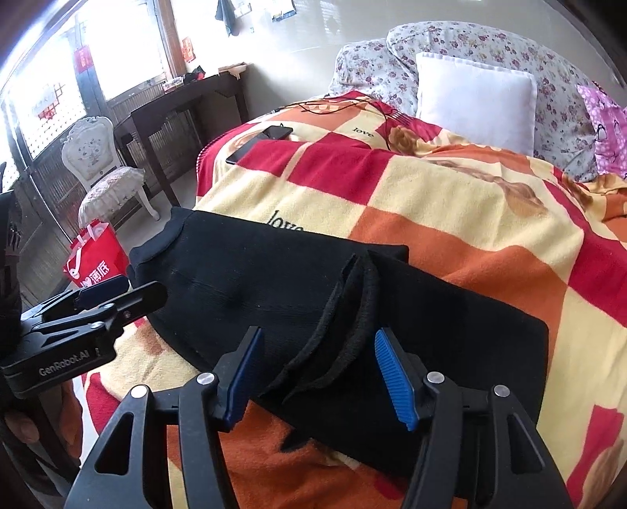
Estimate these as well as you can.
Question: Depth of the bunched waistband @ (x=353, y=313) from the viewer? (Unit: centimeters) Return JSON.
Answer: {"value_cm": 14.4}

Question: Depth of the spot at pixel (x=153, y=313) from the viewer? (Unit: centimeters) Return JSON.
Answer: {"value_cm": 19.7}

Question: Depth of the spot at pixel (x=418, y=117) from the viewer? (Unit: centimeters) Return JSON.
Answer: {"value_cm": 56.9}

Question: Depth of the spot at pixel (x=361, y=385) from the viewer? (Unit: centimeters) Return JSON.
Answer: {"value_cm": 12.5}

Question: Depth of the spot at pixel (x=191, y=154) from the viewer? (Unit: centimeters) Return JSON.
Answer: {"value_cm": 206.0}

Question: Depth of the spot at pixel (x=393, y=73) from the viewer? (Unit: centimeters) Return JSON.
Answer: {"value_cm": 61.4}

